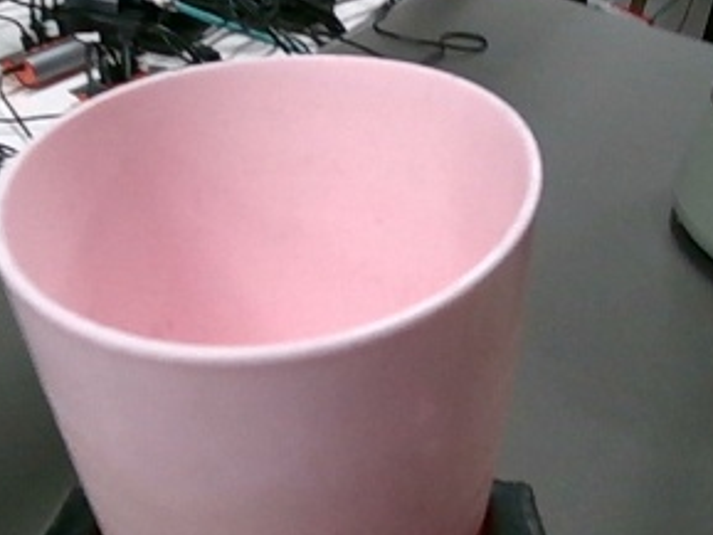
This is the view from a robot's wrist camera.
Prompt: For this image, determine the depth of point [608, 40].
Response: Its depth is about 123.4cm.

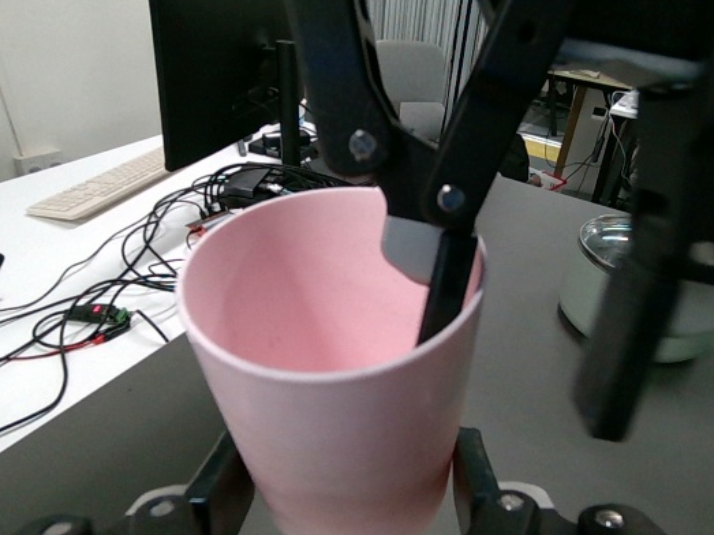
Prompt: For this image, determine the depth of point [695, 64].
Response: Its depth is about 10.7cm.

